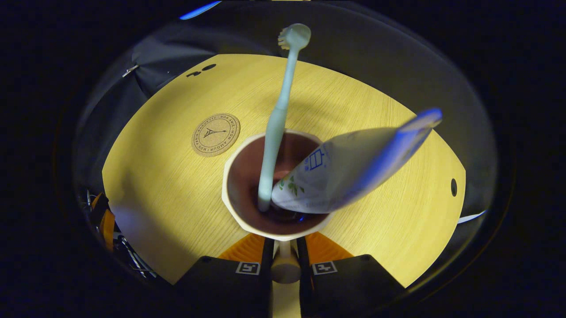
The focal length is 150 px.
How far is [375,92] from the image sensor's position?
0.256 m

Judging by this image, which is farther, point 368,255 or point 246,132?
point 246,132

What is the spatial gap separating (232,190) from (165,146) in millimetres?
257

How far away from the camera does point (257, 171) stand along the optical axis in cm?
12.2

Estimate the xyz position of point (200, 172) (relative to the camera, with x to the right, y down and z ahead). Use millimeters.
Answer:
(-128, 17, 194)

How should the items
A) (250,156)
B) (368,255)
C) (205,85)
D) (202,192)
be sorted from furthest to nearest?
(205,85), (202,192), (250,156), (368,255)

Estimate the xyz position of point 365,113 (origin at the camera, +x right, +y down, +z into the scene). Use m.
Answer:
(0.159, -0.109, 0.229)

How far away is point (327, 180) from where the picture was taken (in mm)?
63

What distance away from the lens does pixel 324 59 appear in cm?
26.3

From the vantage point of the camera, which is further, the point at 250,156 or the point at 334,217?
the point at 334,217

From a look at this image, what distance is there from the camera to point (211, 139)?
0.714 ft

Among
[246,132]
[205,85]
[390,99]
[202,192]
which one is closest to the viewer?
[202,192]

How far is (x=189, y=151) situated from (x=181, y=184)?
6.7cm

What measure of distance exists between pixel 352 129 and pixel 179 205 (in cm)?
31.7

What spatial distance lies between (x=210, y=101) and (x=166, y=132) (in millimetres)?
130

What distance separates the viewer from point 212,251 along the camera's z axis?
145mm

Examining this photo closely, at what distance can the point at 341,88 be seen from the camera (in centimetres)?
25.9

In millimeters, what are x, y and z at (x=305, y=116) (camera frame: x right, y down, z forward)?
(38, -90, 228)

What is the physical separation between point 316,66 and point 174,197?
1.548 ft

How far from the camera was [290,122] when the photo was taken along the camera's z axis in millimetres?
226

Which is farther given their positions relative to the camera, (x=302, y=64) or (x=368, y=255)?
(x=302, y=64)

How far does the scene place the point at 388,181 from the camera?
176 millimetres

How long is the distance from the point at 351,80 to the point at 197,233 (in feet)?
1.570
